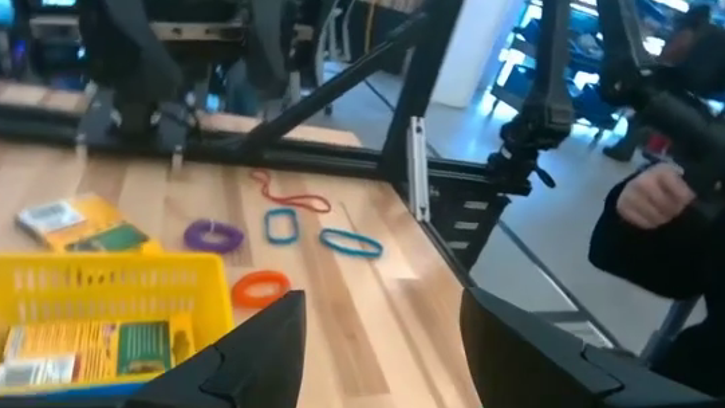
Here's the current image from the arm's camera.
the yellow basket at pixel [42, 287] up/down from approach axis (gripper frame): down 0.085 meters
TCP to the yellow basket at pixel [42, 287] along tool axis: 0.173 meters
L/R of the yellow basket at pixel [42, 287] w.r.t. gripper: left
